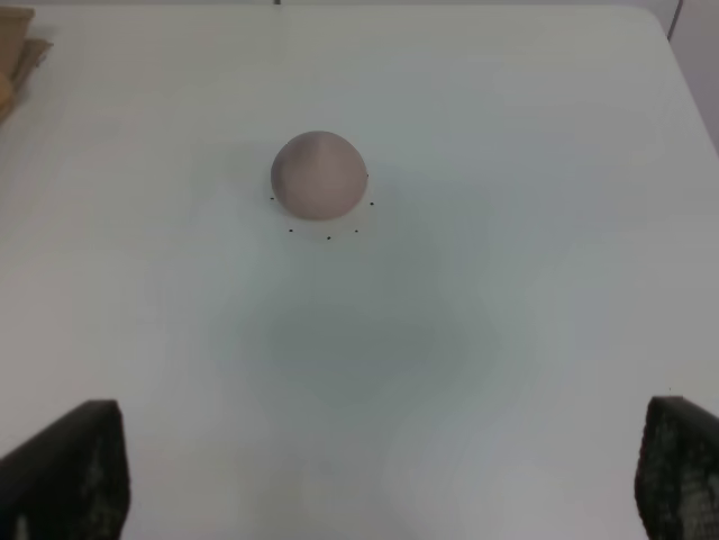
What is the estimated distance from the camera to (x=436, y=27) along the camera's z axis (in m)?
0.670

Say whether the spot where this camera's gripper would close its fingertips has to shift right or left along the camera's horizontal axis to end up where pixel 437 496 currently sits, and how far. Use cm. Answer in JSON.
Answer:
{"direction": "right", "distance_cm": 3.9}

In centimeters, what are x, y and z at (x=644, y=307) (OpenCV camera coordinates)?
(18.9, 2.5, 46.2)

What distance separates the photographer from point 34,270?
468 mm

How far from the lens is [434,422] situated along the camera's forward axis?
40.4 centimetres

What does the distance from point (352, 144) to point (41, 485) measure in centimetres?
48.3

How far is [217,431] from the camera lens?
0.397 m

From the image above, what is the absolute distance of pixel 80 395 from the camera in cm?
40.9

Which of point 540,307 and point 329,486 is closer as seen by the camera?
point 329,486

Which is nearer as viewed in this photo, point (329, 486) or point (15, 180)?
point (329, 486)

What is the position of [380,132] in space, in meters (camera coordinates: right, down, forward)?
(0.015, -0.115, 0.569)

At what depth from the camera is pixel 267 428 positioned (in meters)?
0.399

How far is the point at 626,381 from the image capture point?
425 millimetres

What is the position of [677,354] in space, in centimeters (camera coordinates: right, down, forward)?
(20.1, 5.3, 43.9)

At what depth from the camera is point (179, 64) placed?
62.0 cm

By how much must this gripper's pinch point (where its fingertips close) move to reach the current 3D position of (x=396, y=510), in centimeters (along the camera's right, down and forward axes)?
(1.6, 9.9, 25.1)

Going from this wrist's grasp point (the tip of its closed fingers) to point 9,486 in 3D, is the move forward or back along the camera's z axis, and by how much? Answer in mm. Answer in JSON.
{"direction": "back", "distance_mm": 31}

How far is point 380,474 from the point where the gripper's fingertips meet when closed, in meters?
0.276

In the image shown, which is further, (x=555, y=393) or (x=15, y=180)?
(x=15, y=180)

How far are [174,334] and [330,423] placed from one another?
118mm

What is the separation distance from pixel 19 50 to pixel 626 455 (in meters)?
0.562

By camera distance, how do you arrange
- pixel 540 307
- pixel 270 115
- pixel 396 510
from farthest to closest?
pixel 270 115 → pixel 540 307 → pixel 396 510

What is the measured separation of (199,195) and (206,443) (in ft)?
0.665

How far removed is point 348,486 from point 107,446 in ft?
0.907

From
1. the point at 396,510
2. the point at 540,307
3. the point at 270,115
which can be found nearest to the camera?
the point at 396,510

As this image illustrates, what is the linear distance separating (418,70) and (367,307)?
0.891 feet

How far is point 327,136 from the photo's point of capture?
1.593ft
